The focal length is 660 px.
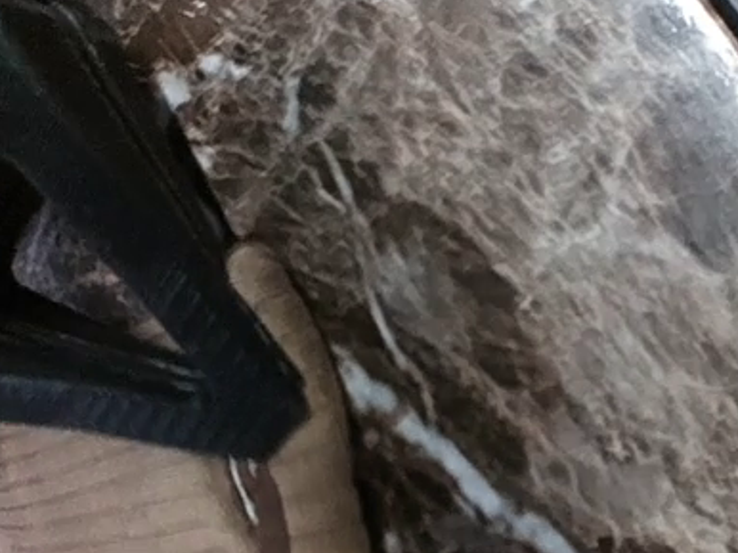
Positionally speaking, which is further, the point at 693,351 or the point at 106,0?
the point at 106,0

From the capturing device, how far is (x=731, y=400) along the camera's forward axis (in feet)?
0.298

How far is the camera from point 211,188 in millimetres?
123

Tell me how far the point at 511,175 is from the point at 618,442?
0.154ft

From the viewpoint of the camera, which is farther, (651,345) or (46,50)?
(651,345)

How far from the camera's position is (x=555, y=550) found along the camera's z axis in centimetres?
10.4

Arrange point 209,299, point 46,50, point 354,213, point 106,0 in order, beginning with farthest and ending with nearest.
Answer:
point 106,0 > point 354,213 > point 209,299 > point 46,50

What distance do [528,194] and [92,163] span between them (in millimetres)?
65

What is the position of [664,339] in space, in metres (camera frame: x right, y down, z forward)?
(0.046, 0.009, 0.095)

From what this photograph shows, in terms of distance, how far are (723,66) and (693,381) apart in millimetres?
50

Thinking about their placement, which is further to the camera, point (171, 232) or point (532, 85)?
point (532, 85)

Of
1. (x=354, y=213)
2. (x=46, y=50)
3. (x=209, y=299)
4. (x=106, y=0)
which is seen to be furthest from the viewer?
(x=106, y=0)

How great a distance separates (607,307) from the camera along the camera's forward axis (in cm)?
9.8

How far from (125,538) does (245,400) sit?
0.221ft

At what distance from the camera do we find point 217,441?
3.90 inches

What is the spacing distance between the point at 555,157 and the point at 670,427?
47 mm

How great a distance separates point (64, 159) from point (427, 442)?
2.98 inches

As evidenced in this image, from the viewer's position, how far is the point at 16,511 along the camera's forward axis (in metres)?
0.151

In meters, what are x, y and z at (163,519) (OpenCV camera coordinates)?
(-0.046, 0.051, 0.131)

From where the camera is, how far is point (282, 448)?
0.331ft

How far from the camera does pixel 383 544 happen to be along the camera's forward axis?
0.117m

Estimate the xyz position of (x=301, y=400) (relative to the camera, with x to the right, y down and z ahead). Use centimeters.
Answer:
(-1.0, 1.9, 9.8)

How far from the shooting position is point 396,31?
10.9cm
